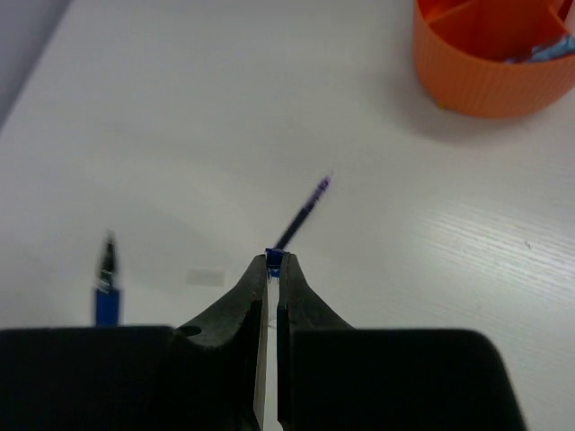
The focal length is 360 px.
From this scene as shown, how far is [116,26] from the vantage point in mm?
489

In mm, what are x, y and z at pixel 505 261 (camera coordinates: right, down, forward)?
(178, 36, 290)

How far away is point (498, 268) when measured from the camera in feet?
0.953

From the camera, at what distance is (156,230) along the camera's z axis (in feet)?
1.275

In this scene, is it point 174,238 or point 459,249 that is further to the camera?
point 174,238

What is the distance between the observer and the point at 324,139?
1.185 feet

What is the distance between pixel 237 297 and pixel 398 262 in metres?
0.242

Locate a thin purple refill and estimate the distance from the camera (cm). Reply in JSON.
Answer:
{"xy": [301, 211], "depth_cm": 34.4}

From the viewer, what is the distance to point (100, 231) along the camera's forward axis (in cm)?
40.9

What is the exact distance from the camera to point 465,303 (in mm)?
291

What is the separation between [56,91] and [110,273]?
483 mm

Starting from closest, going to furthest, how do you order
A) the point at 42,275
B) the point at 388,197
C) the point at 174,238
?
the point at 388,197 → the point at 174,238 → the point at 42,275

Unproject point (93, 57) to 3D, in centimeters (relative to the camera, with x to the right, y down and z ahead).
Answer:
(-27.0, -22.1, 48.5)

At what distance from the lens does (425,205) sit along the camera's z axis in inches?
12.55

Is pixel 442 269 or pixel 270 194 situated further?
pixel 270 194

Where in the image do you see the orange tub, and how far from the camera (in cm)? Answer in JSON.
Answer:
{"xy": [485, 82], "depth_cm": 26.4}

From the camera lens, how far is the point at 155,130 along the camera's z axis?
0.423 m

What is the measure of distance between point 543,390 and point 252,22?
463 millimetres

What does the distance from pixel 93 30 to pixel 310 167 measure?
1.300ft
